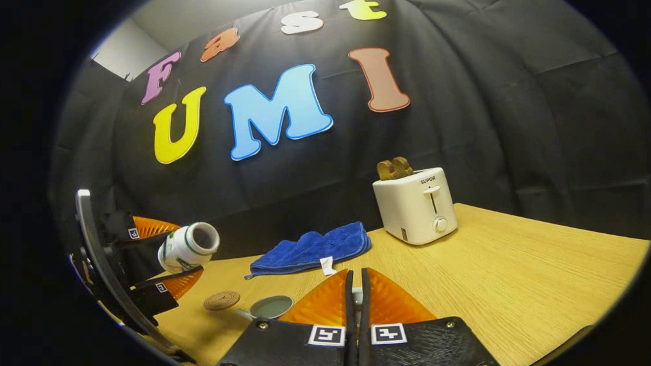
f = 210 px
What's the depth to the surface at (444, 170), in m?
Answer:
About 0.628 metres.
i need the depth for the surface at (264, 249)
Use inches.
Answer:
About 25.8 inches.
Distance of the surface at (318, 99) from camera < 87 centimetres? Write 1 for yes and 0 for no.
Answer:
1
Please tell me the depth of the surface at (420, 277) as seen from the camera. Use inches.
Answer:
About 10.0 inches.
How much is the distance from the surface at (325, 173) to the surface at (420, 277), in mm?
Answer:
About 463 millimetres.
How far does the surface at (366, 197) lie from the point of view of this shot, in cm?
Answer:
About 64.2 centimetres.
